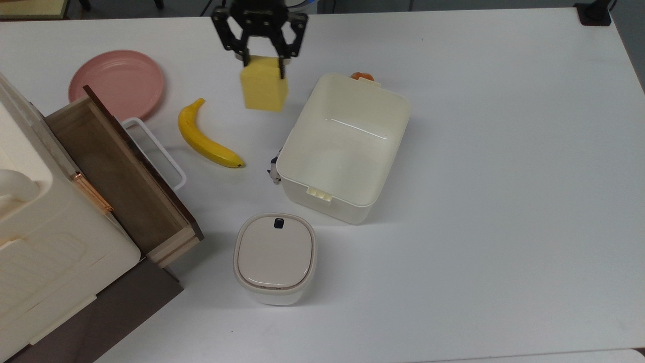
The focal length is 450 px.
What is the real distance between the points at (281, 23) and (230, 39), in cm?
9.3
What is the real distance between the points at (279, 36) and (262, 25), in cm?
3.9
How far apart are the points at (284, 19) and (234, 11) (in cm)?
7.2
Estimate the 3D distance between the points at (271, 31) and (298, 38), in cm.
3.9
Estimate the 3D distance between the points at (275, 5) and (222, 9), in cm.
8.9
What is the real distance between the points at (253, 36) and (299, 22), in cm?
7.4
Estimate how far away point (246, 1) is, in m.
0.60
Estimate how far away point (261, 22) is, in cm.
64.5
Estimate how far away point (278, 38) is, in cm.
66.7
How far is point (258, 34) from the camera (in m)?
0.66
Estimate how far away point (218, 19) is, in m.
0.65
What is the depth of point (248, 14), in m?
0.64
